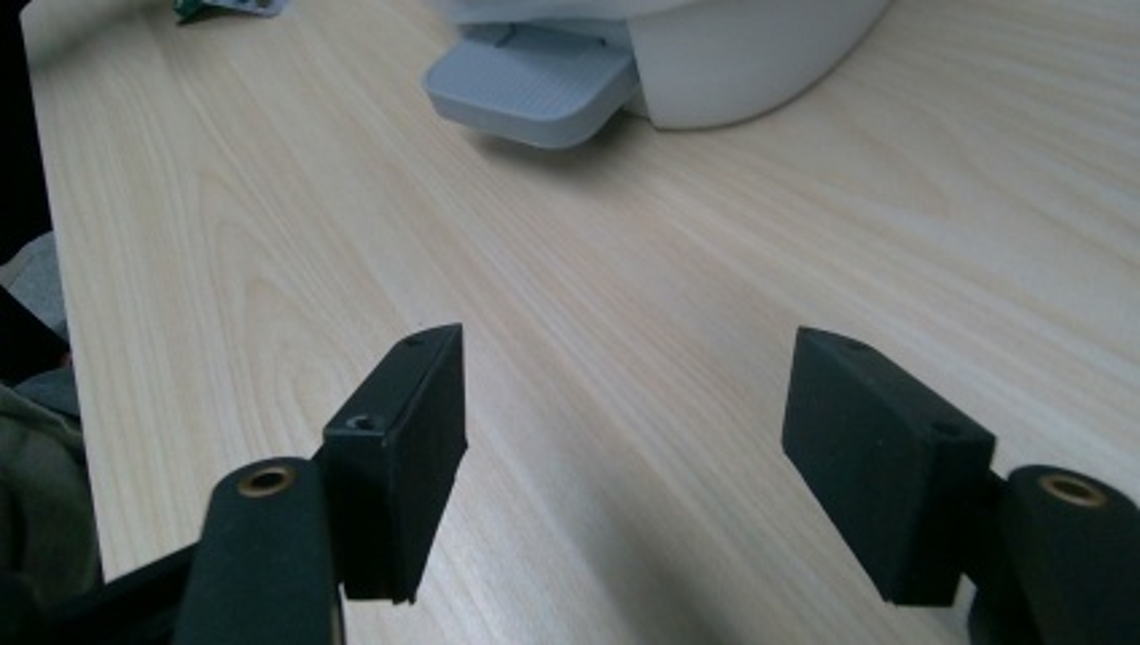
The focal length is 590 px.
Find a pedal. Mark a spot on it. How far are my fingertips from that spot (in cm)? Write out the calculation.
Where the fingertips would meet: at (614, 367), depth ≈ 11.2 cm
Pedal: at (531, 81), depth ≈ 17.5 cm
Forward = object depth − fingertip depth = 17.5 − 11.2 = 6.3 cm
Right of the fingertips ≈ -2.0 cm
Down from the fingertips ≈ -8.1 cm
Distance = √(forward² + right² + down²) = √(6.3² + (-2.0)² + (-8.1)²) = 10.5 cm
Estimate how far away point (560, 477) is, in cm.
13.9
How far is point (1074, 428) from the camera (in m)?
0.116
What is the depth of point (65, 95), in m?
0.331
